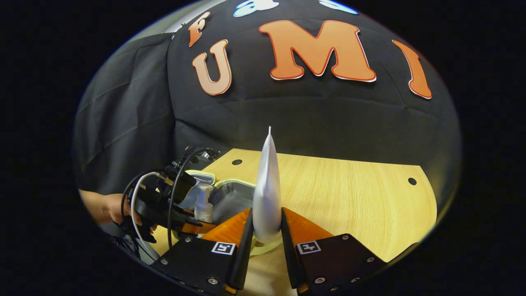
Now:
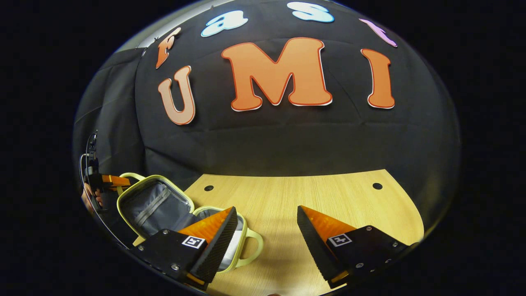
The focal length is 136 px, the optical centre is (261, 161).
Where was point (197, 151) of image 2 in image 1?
[230, 122]
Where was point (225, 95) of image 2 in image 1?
[264, 66]
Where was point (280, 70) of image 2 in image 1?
[321, 45]
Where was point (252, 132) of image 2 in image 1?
[292, 104]
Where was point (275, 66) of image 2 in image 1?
[315, 41]
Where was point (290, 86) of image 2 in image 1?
[332, 60]
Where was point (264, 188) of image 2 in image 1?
[298, 166]
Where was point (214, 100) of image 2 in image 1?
[252, 70]
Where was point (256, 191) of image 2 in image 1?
[288, 169]
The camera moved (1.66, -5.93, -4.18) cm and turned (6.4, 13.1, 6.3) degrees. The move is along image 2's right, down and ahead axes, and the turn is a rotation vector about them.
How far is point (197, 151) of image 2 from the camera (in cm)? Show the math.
In image 1: (230, 122)
Lens distortion: too large to triangulate
Estimated depth ≈ 62.8 cm
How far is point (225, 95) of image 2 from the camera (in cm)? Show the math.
In image 1: (264, 66)
Lens distortion: too large to triangulate
Estimated depth ≈ 43.7 cm
